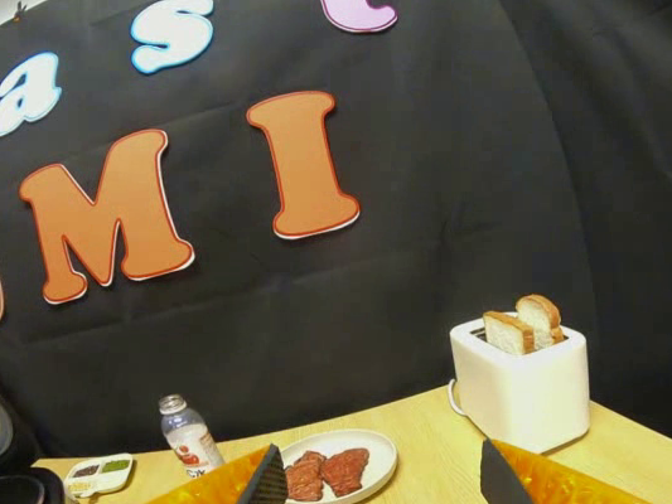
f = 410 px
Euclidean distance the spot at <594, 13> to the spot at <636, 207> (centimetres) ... 47.5
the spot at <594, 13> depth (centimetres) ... 56.2
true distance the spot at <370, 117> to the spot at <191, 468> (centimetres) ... 75.3
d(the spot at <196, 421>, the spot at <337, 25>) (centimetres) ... 86.7
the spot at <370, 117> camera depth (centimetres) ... 75.2
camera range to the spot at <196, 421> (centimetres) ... 49.6
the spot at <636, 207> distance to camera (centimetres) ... 61.5
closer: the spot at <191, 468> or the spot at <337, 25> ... spot at <191, 468>
